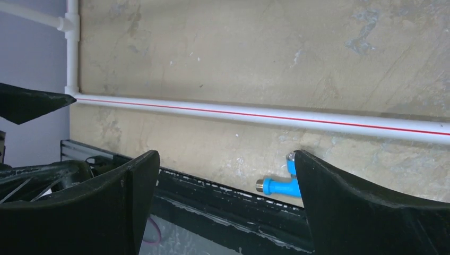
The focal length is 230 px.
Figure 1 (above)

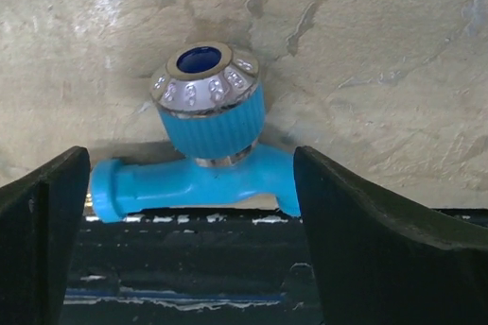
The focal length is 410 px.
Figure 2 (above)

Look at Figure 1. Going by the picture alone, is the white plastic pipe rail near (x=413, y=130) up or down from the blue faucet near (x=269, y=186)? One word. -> up
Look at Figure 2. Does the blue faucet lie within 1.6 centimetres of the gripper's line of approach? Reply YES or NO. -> NO
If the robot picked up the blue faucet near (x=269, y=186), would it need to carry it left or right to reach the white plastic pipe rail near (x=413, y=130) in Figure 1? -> right
